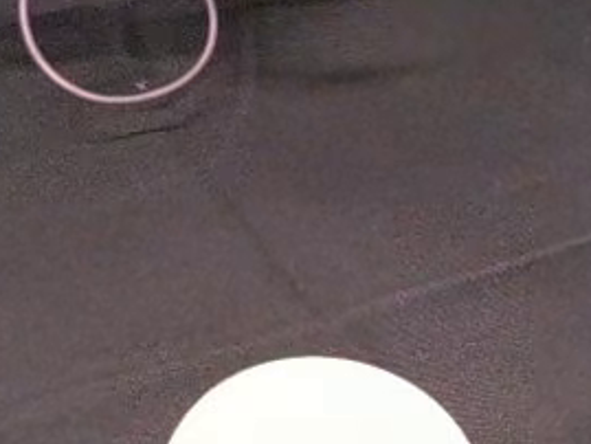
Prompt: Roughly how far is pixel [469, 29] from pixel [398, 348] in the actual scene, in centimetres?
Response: 24.6 cm

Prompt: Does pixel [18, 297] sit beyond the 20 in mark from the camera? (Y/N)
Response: N

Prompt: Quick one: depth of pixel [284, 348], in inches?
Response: 11.4 in

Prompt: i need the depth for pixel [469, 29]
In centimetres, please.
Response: 48.1 cm

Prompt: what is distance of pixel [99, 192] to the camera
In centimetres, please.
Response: 35.8 cm

